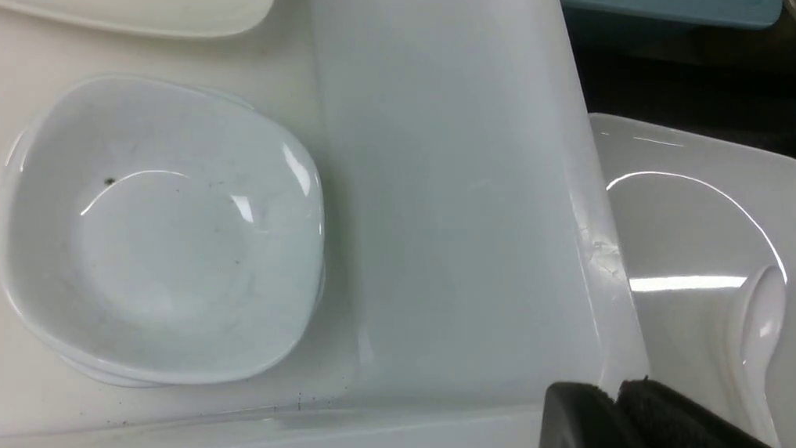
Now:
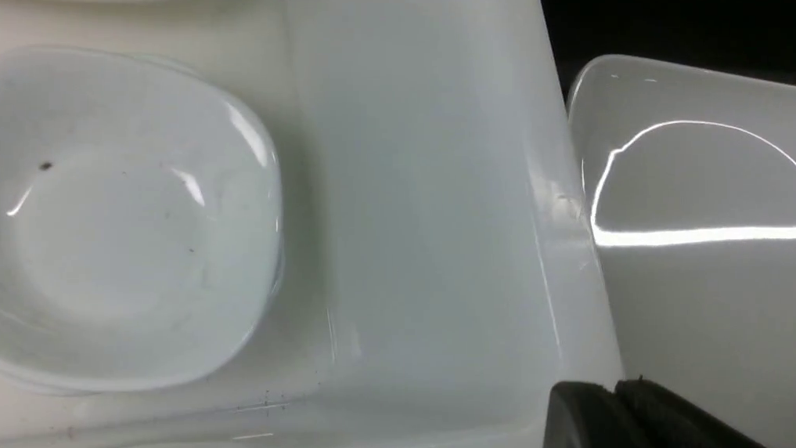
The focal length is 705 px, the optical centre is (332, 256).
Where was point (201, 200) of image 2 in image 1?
[250, 218]
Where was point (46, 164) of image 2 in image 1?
[110, 180]
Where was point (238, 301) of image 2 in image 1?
[283, 309]
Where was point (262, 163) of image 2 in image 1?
[304, 189]
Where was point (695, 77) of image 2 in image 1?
[662, 135]
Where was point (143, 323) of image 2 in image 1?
[196, 327]
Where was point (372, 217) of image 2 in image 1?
[403, 238]
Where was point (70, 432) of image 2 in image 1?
[124, 426]
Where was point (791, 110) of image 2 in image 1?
[743, 168]
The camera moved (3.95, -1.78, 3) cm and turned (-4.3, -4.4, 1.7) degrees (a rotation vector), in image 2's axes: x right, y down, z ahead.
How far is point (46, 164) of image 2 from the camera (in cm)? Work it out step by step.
Same point in image 1: (110, 180)
Lens distortion: small
Without the rotation = (110, 180) rotated by (4.3, 4.4, -1.7) degrees = (163, 134)
Disparity in x = 163 - 46 = 117 px
Pixels from centre = 163 - 332 = -169 px
Depth = (focal length · move right - pixels from centre · move ahead) / disparity = (705 · 3.95 - (-169) · 3) / 117 = (2784.75 - (-507)) / 117 = 3291.75 / 117 = 28.1 cm
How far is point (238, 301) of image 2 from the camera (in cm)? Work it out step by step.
Same point in image 1: (283, 309)
Lens distortion: small
Without the rotation = (283, 309) rotated by (4.3, 4.4, -1.7) degrees = (338, 257)
Disparity in x = 338 - 238 = 100 px
Pixels from centre = 338 - 332 = 6 px
Depth = (focal length · move right - pixels from centre · move ahead) / disparity = (705 · 3.95 - 6 · 3) / 100 = (2784.75 - 18) / 100 = 2766.75 / 100 = 27.7 cm
